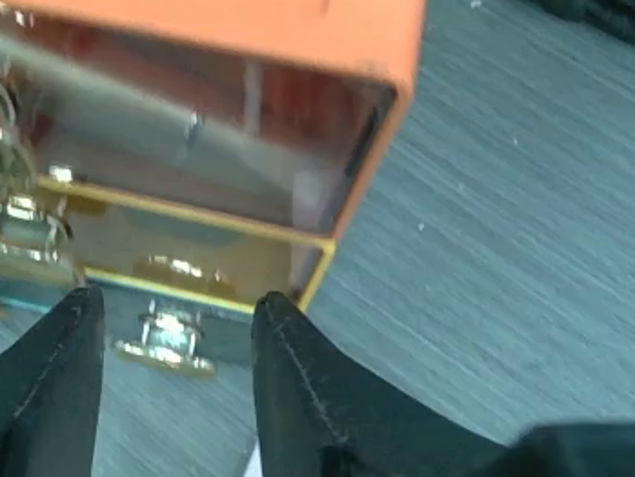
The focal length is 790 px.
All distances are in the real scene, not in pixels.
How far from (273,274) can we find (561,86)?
0.754 feet

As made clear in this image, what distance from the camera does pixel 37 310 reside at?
12.24 inches

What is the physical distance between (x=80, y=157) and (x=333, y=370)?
0.091 metres

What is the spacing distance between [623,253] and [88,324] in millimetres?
291

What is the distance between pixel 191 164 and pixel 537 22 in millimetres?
286

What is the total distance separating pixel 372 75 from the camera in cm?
12.0

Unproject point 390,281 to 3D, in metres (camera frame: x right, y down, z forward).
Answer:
(0.029, 0.018, 0.342)

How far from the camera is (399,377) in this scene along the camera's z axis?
1.078 feet

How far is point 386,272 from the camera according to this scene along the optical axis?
0.343 meters

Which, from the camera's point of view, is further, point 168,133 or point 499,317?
point 499,317

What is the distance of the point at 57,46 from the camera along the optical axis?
5.08 inches

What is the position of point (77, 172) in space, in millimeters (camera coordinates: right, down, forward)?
(-55, -15, 174)

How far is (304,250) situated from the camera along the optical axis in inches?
7.56

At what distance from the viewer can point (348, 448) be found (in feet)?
0.248

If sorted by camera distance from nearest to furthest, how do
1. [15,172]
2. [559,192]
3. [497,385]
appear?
[15,172] < [497,385] < [559,192]

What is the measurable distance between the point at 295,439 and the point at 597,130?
0.325m

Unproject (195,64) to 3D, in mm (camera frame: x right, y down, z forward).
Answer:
(-20, -28, 126)

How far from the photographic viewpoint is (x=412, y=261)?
1.138 ft

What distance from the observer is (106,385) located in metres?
0.308

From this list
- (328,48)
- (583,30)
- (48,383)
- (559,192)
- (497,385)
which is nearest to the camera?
(48,383)

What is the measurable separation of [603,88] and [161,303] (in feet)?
0.801

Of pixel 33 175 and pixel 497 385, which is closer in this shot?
pixel 33 175

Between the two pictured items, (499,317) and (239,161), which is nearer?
(239,161)
